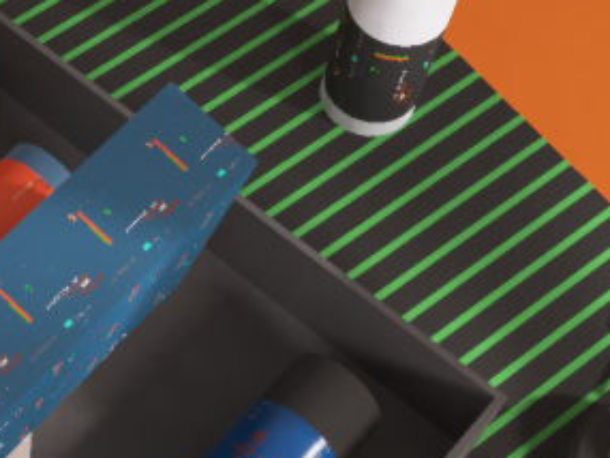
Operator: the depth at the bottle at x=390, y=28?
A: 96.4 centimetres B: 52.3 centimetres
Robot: A
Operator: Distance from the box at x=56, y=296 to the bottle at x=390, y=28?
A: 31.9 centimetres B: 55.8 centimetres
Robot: A
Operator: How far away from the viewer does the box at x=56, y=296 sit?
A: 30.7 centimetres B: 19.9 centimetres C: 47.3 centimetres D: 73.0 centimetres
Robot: D
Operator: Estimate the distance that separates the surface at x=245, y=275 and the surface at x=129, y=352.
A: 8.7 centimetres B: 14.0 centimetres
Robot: A
